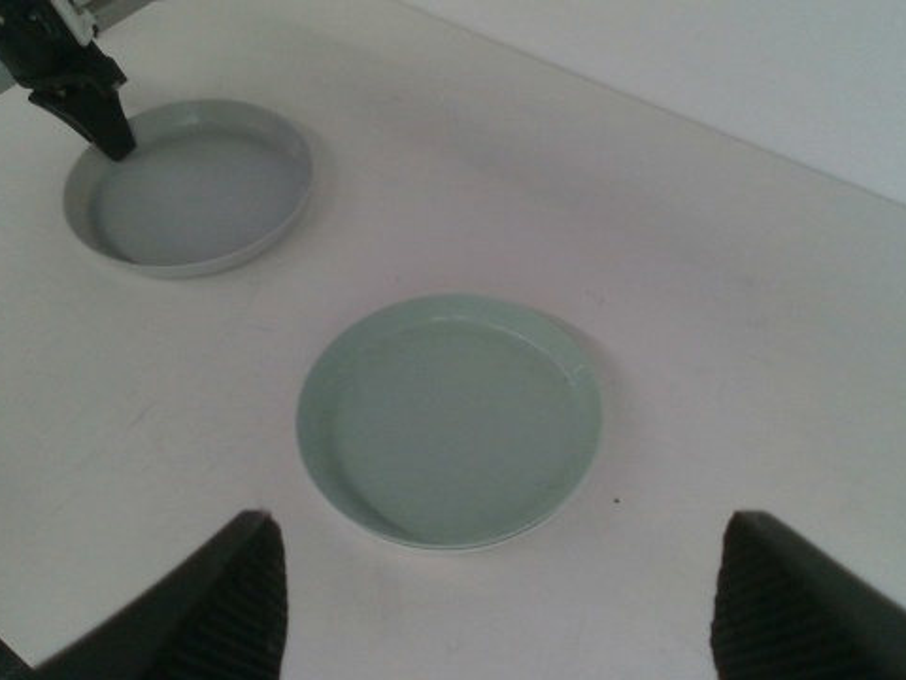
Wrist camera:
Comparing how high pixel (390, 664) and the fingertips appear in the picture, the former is lower.
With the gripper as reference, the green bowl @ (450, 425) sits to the left.
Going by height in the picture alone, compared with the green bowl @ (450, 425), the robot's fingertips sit lower.
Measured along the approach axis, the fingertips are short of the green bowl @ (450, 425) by 37.3 centimeters.
